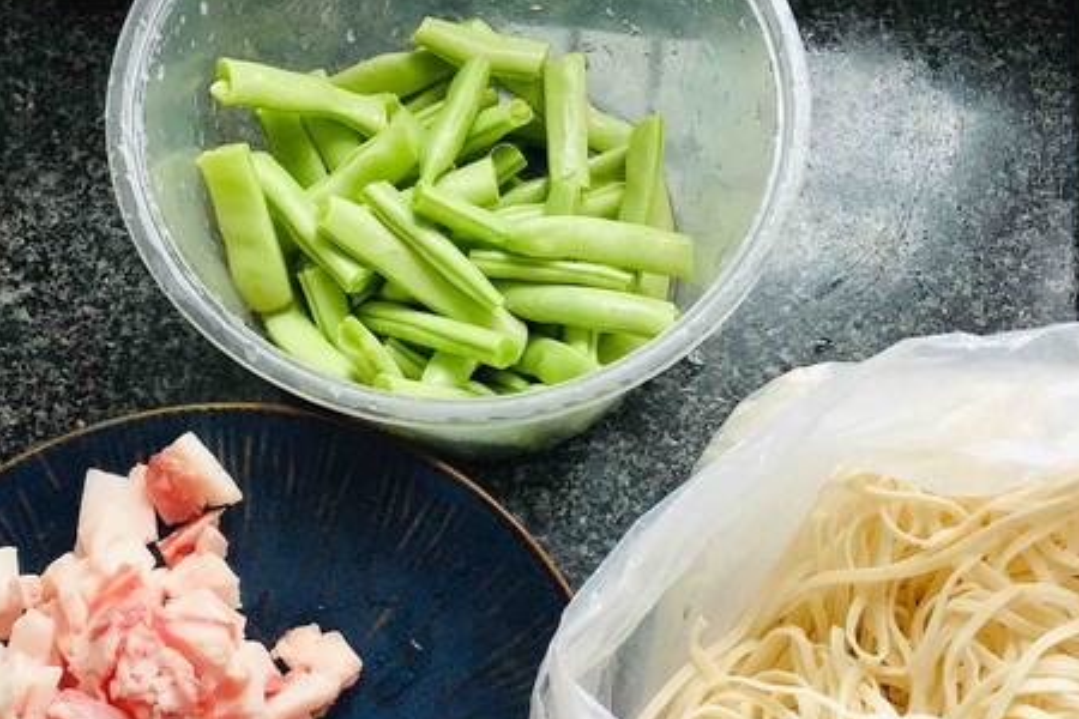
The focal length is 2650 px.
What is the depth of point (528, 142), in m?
0.80
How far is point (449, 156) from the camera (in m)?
0.77
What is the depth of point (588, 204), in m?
0.78
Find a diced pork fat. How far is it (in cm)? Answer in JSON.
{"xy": [116, 521], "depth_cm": 73.9}
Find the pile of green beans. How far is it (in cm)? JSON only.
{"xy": [444, 214], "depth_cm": 75.5}
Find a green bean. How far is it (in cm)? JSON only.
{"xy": [605, 243], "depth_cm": 76.2}
